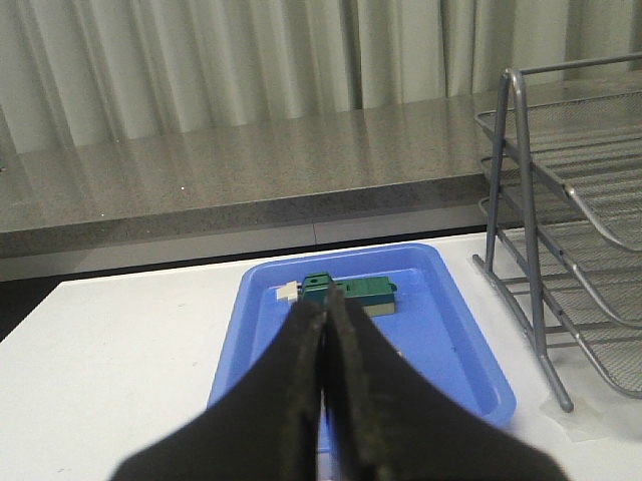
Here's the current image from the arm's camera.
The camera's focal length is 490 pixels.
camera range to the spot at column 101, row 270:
80 centimeters
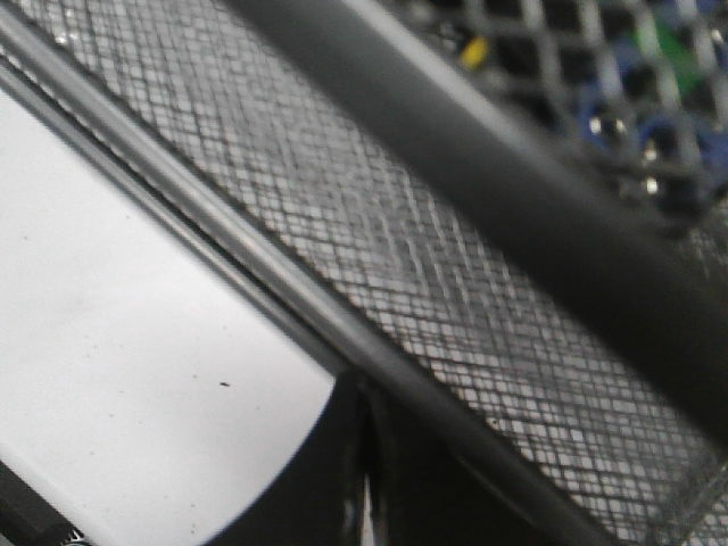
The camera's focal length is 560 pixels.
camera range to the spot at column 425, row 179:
10 centimeters
